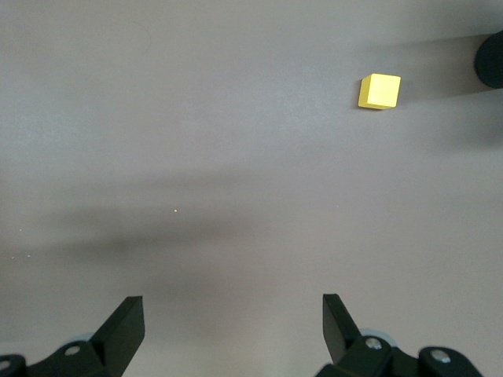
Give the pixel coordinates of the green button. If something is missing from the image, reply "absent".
absent
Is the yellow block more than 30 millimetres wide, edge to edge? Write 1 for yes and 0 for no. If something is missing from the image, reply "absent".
1
